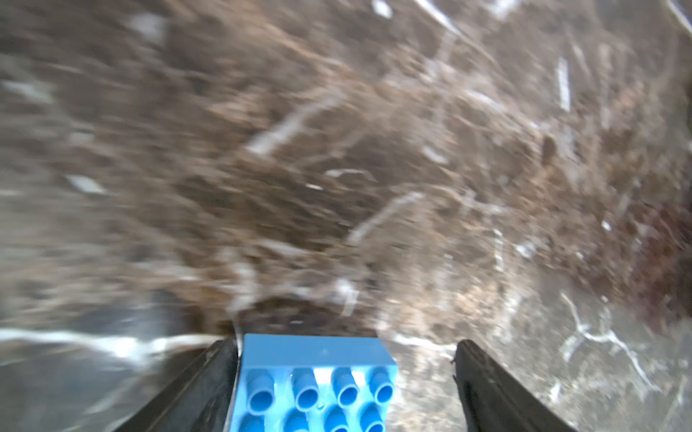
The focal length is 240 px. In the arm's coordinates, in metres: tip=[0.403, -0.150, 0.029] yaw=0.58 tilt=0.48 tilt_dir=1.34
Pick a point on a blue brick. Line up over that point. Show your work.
Blue brick: pixel (314, 381)
Spot straight below the gripper: (333, 334)
Error right in the image ~ -0.013 m
Error up in the image ~ -0.005 m
Image right, in the arm's axes = (cos(yaw), sin(yaw)) = (cos(0.58), sin(0.58)) = (0.836, 0.548)
Image up, in the arm's axes = (-sin(yaw), cos(yaw)) = (-0.548, 0.836)
Move = error right * image right + error up * image up = -0.013 * (0.836, 0.548) + (-0.005) * (-0.548, 0.836) = (-0.008, -0.011) m
Target = tip + move = (0.403, -0.150) + (-0.008, -0.011) = (0.395, -0.161) m
Length of the move = sqrt((-0.008)**2 + (-0.011)**2) = 0.014 m
Lined up before the move (within 0.02 m)? 0.014 < 0.02, so yes
